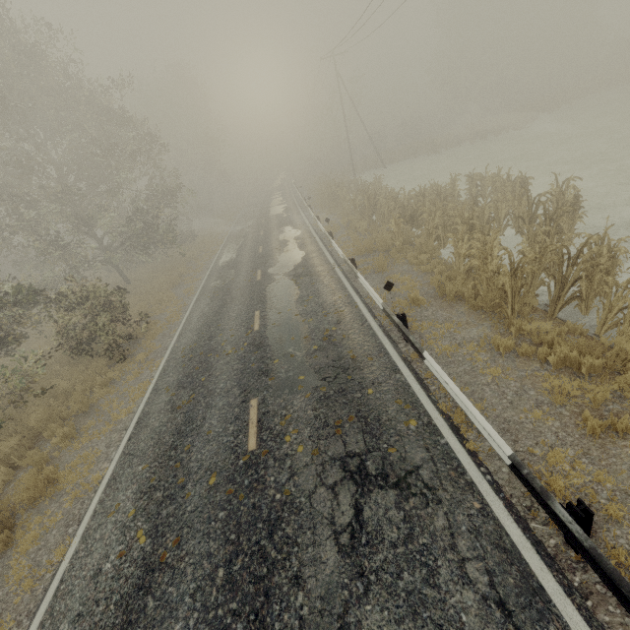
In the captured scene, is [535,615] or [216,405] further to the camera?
[216,405]

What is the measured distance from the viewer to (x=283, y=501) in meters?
5.28

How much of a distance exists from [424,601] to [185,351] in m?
9.90

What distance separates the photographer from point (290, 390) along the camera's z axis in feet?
25.1

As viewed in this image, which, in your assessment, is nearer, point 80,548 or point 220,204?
point 80,548

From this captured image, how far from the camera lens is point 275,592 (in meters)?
4.22

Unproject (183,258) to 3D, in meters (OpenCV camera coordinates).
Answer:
(-10.76, -4.64, 25.80)

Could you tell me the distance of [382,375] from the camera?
7.25m

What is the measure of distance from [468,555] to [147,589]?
15.4 feet

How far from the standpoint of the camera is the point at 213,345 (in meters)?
11.0

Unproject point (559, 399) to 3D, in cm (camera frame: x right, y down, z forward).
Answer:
(405, 139, 521)

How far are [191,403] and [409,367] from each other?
5.76 m

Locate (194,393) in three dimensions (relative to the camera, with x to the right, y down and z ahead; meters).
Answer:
(-3.39, 2.20, 8.87)

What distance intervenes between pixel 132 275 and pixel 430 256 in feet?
80.1

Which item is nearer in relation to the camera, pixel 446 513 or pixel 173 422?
pixel 446 513

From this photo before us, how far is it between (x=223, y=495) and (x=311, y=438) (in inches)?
73.4

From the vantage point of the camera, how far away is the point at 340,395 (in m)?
7.05

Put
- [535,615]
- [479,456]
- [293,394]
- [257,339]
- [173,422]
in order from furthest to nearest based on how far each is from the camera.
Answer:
1. [257,339]
2. [173,422]
3. [293,394]
4. [479,456]
5. [535,615]

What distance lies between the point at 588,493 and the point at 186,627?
18.8 ft

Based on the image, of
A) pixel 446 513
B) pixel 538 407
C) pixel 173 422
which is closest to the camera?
pixel 446 513

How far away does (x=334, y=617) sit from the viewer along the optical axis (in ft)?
12.5

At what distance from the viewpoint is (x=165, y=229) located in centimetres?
2148

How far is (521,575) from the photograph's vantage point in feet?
12.2
